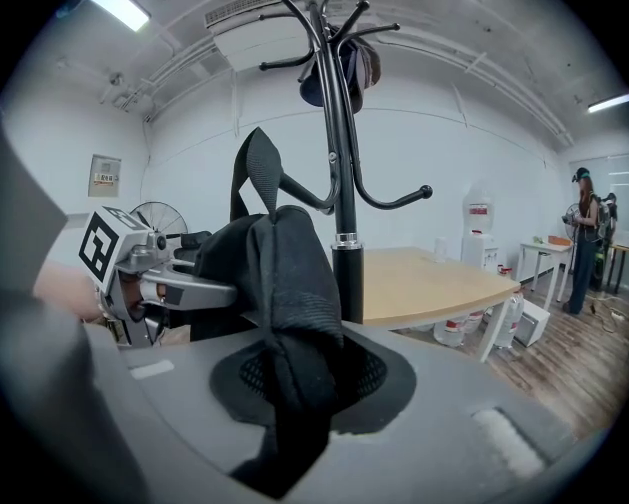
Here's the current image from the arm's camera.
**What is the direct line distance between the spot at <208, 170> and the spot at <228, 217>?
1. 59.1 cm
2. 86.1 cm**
1

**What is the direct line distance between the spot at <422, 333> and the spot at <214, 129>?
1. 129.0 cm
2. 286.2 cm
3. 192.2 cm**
2

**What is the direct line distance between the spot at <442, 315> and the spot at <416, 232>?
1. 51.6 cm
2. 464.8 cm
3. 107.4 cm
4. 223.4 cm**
3

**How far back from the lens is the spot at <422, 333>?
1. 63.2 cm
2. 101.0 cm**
2

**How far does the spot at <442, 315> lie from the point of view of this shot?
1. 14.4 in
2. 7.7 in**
1

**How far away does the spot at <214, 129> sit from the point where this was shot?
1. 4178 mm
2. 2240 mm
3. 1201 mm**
3

